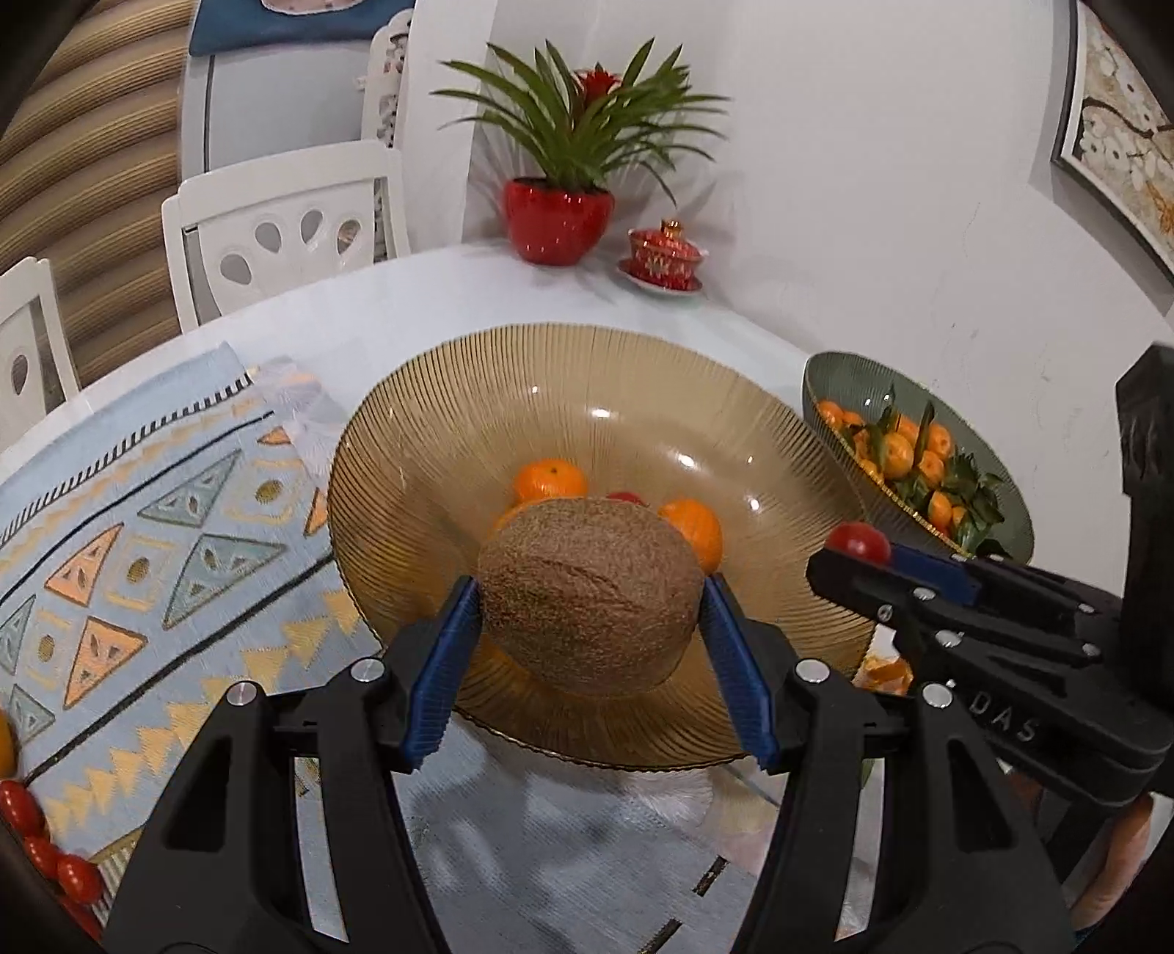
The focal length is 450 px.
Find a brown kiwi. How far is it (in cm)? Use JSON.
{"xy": [588, 595], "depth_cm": 10.2}
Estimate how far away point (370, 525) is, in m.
0.179
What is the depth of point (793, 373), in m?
0.495
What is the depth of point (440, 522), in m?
0.226
